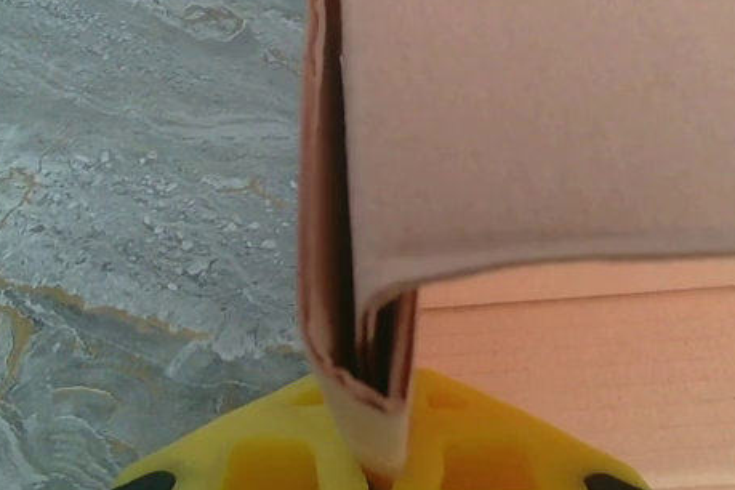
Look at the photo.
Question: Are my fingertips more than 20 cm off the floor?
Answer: No.

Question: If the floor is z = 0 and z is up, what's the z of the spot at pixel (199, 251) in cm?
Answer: Around 0.0 cm.

